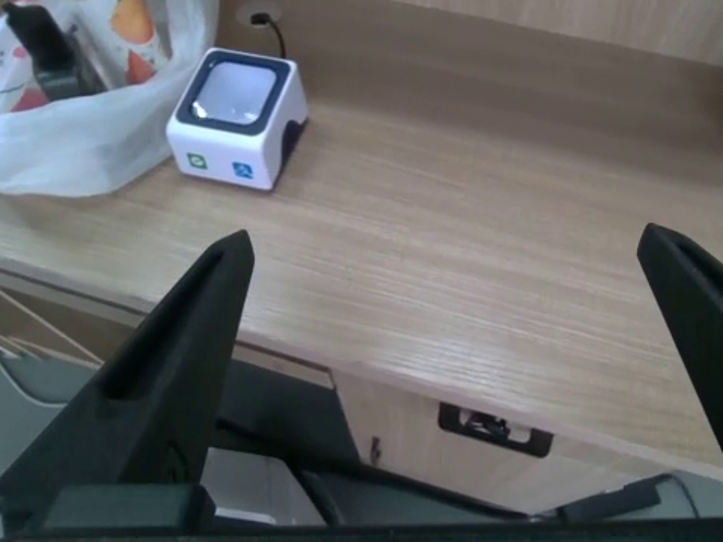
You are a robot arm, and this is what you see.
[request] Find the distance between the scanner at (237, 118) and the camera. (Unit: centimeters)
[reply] I'd estimate 46.6 centimeters.
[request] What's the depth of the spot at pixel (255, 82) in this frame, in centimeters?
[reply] About 48.5 centimeters.
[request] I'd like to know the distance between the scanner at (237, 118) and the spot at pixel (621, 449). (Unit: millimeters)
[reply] About 444 millimeters, straight-line.
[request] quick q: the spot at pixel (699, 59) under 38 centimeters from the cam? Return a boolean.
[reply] False
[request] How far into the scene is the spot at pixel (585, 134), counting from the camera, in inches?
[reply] Its depth is about 20.9 inches.
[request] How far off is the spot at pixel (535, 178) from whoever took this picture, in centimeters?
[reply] About 50.2 centimeters.
